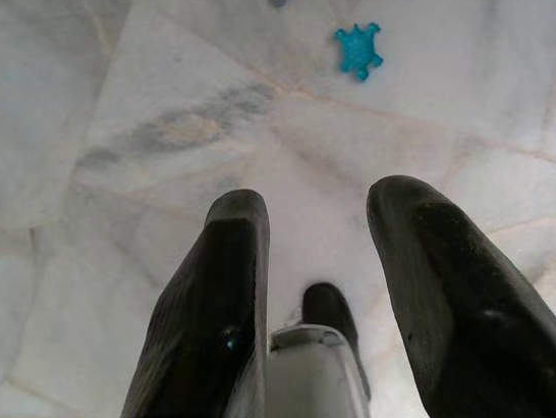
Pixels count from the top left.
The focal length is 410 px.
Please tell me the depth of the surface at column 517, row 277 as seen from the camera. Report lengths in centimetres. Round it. 6 cm, roughly.
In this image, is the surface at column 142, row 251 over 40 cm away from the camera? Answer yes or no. Yes
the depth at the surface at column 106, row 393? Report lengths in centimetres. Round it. The surface at column 106, row 393 sits about 69 cm away.
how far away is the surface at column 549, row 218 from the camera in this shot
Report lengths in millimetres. Around 587 mm.
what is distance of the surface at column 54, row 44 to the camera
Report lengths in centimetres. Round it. Maybe 81 cm.
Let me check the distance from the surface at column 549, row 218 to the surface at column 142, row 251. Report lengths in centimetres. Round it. roughly 63 cm
